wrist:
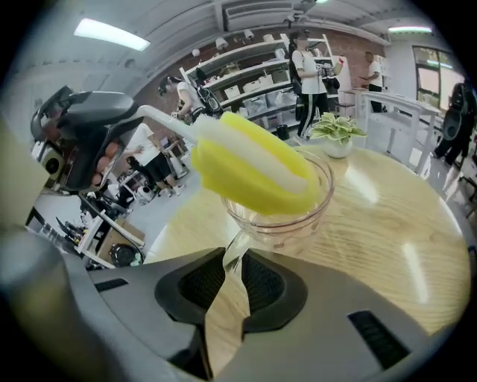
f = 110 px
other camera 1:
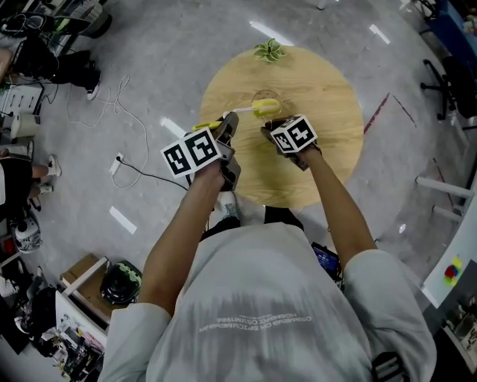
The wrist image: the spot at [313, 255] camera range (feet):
0.3
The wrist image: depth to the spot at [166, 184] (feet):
6.9
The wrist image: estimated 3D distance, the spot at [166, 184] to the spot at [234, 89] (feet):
7.4
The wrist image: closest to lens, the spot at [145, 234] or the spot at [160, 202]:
spot at [145, 234]
